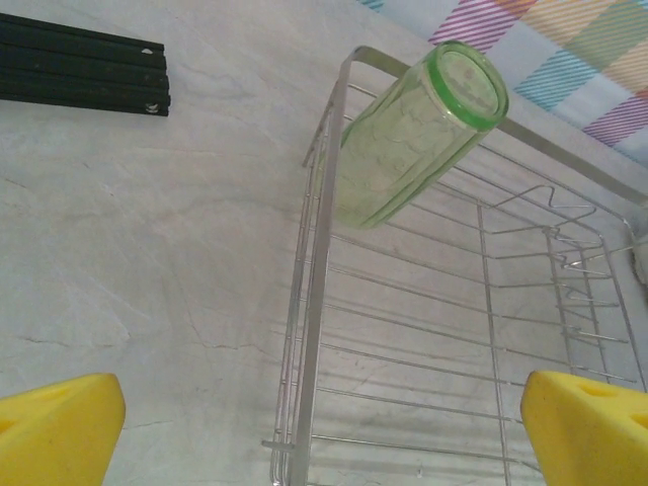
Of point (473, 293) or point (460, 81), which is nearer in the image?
point (460, 81)

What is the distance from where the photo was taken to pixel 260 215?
32.9 centimetres

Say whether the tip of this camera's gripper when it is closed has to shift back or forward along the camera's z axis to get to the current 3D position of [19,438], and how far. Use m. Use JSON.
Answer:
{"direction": "back", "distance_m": 0.030}

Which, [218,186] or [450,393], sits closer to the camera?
[218,186]

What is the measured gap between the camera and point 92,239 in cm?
26.4

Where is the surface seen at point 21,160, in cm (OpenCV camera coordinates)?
(-19.8, -5.6, 26.3)

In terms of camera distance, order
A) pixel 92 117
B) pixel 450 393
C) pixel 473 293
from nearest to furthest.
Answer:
pixel 92 117 < pixel 450 393 < pixel 473 293

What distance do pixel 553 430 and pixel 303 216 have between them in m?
0.28

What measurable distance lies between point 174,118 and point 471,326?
33.1 cm

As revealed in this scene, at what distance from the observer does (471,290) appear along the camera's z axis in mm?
406

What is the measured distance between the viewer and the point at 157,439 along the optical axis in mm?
237

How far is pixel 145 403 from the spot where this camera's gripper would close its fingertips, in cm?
19.3

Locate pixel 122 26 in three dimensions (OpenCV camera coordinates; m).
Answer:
(-0.170, -0.188, 0.340)

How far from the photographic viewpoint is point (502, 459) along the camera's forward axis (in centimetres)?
34.3

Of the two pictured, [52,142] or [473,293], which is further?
[473,293]

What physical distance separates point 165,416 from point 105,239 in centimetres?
12.3

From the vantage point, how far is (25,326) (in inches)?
9.04

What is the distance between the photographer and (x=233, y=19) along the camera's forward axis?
40.5cm

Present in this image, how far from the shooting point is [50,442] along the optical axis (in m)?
0.07

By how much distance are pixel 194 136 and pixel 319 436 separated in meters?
0.25

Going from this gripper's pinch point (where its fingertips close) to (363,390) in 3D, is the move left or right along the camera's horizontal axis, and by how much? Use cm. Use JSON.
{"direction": "right", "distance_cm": 3.5}

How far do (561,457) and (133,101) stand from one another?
0.33m

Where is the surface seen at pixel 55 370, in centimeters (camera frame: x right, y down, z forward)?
(-15.2, 7.3, 22.8)

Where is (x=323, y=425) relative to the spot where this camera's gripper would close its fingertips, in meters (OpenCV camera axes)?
(0.003, 0.095, 0.192)

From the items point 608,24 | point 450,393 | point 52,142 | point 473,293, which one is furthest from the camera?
point 608,24

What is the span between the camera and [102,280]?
257 mm

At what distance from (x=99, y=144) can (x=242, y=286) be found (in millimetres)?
148
